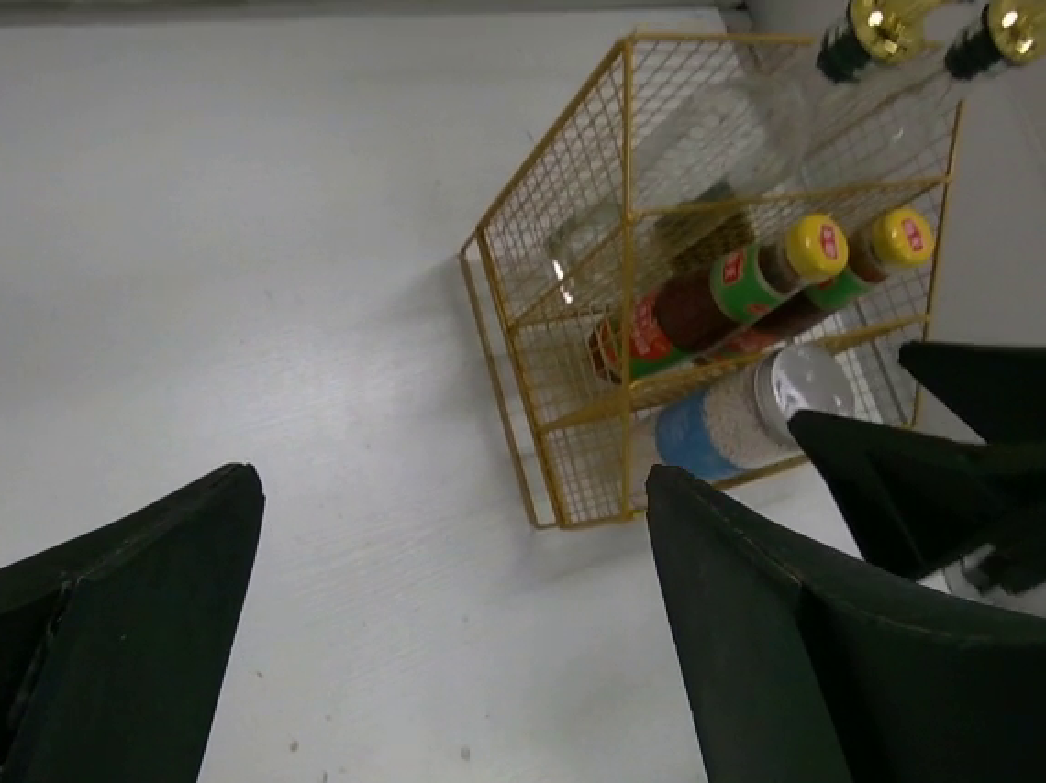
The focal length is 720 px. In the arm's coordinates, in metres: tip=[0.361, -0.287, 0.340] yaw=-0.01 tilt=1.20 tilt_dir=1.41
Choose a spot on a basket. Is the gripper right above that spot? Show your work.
Basket: pixel (555, 374)
Where the gripper would land: (283, 568)
Offset right in the picture ≈ 0.187 m
Offset up in the picture ≈ 0.144 m
Picture right, in the arm's axes = (cos(yaw), sin(yaw)) = (cos(-0.01), sin(-0.01)) = (1.000, -0.010)
Picture up, in the arm's axes = (-sin(yaw), cos(yaw)) = (0.010, 1.000)
Move = offset right * picture right + offset up * picture up = 0.187 * (1.000, -0.010) + 0.144 * (0.010, 1.000) = (0.188, 0.142) m
Target = tip + move = (0.361, -0.287) + (0.188, 0.142) = (0.549, -0.145) m
Distance to move = sqrt(0.188^2 + 0.142^2) = 0.236 m
Lined up (within 0.02 m)? 0.236 >= 0.02, so no
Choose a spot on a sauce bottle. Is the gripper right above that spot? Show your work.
Sauce bottle: pixel (701, 305)
Where the gripper would land: (283, 568)
Offset right in the picture ≈ 0.210 m
Offset up in the picture ≈ 0.144 m
Picture right, in the arm's axes = (cos(yaw), sin(yaw)) = (cos(-0.01), sin(-0.01)) = (1.000, -0.010)
Picture up, in the arm's axes = (-sin(yaw), cos(yaw)) = (0.010, 1.000)
Move = offset right * picture right + offset up * picture up = 0.210 * (1.000, -0.010) + 0.144 * (0.010, 1.000) = (0.211, 0.142) m
Target = tip + move = (0.361, -0.287) + (0.211, 0.142) = (0.572, -0.145) m
Distance to move = sqrt(0.211^2 + 0.142^2) = 0.254 m
Lined up (within 0.02 m)? 0.254 >= 0.02, so no
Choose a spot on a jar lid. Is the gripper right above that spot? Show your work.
Jar lid: pixel (799, 378)
Where the gripper would land: (283, 568)
Offset right in the picture ≈ 0.239 m
Offset up in the picture ≈ 0.091 m
Picture right, in the arm's axes = (cos(yaw), sin(yaw)) = (cos(-0.01), sin(-0.01)) = (1.000, -0.010)
Picture up, in the arm's axes = (-sin(yaw), cos(yaw)) = (0.010, 1.000)
Move = offset right * picture right + offset up * picture up = 0.239 * (1.000, -0.010) + 0.091 * (0.010, 1.000) = (0.240, 0.089) m
Target = tip + move = (0.361, -0.287) + (0.240, 0.089) = (0.601, -0.198) m
Distance to move = sqrt(0.240^2 + 0.089^2) = 0.256 m
Lined up (within 0.02 m)? 0.256 >= 0.02, so no
